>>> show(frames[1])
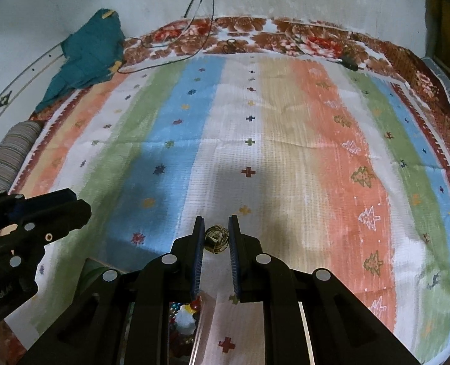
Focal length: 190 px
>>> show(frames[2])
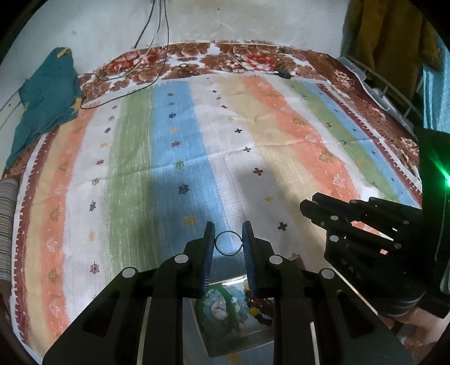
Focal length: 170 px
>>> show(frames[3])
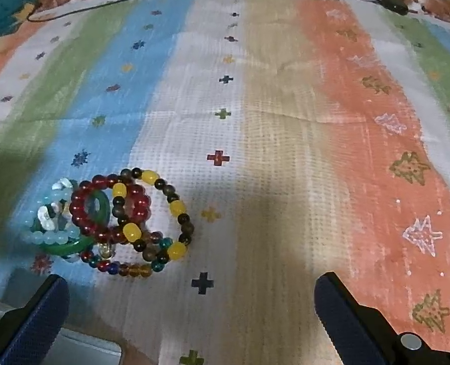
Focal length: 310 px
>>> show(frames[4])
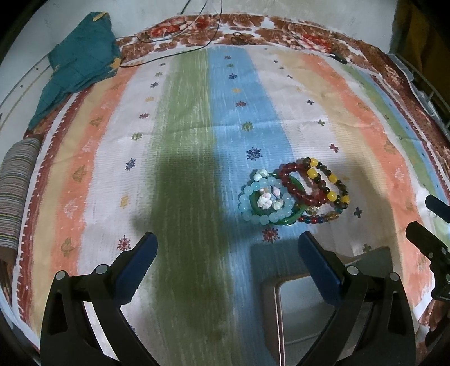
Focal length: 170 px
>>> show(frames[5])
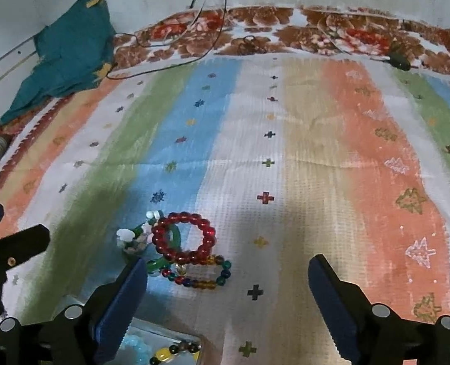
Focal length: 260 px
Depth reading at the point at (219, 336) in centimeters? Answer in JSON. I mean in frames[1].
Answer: {"value_cm": 16.2}
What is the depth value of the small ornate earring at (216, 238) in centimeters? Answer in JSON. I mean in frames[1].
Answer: {"value_cm": 12.8}
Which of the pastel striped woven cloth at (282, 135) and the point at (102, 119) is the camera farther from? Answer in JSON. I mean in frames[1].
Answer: {"value": "point at (102, 119)"}
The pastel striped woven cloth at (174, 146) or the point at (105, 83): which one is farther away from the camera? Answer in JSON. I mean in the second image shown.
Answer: {"value": "point at (105, 83)"}
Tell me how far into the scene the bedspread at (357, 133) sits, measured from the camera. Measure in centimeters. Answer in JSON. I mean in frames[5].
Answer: {"value_cm": 35.8}
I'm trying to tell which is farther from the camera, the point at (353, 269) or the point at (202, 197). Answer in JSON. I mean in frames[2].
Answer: {"value": "point at (202, 197)"}
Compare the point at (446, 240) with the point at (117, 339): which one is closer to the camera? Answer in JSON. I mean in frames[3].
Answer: {"value": "point at (117, 339)"}
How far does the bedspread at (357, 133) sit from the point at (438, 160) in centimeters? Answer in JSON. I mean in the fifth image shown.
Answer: {"value_cm": 14.6}
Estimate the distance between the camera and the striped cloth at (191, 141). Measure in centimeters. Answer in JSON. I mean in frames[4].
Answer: {"value_cm": 25.9}
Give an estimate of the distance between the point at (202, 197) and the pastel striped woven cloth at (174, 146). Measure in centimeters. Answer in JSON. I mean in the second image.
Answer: {"value_cm": 13.9}
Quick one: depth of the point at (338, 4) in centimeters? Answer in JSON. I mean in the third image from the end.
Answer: {"value_cm": 51.1}
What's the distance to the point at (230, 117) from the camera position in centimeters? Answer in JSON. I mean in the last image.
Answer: {"value_cm": 43.3}
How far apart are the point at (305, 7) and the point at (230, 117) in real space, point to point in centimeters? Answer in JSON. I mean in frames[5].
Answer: {"value_cm": 62.5}
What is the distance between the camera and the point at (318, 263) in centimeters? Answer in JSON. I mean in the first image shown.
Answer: {"value_cm": 20.3}
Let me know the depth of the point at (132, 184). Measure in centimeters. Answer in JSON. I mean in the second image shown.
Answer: {"value_cm": 29.6}
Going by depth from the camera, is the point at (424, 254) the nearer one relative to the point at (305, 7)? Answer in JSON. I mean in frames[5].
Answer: {"value": true}
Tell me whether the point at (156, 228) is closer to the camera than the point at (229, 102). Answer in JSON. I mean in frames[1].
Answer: {"value": true}
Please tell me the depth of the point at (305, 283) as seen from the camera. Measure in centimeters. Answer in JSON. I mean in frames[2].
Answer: {"value_cm": 6.6}
